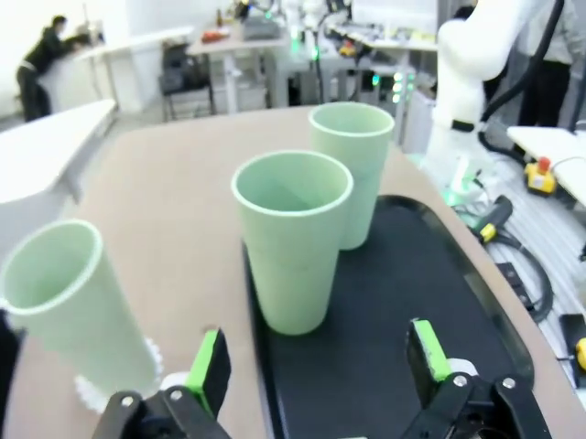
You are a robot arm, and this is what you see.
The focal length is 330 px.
[INFO] distance camera to point [373, 404]: 10.1 inches.
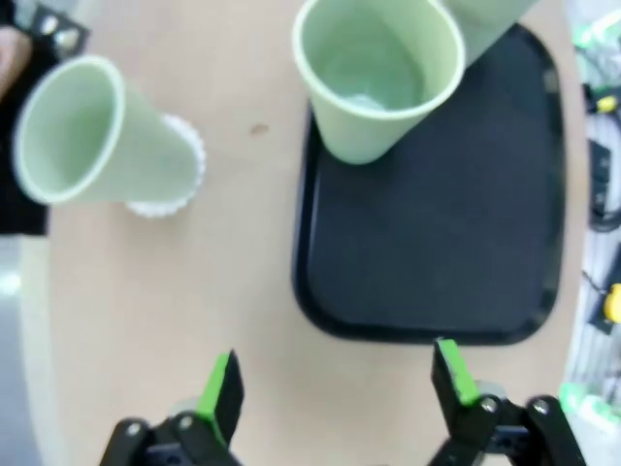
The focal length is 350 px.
[INFO] distance camera to point [195, 359]: 12.6 inches.
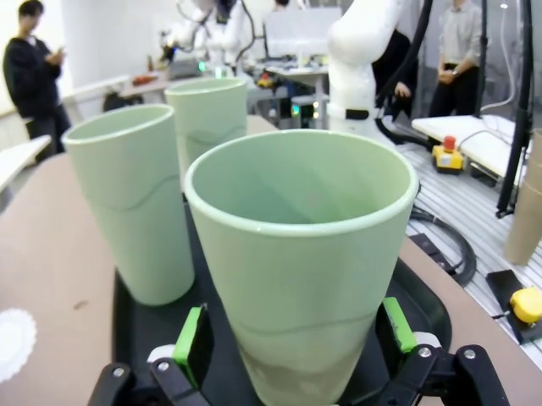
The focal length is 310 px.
[INFO] distance camera to point [126, 348]: 8.3 inches.
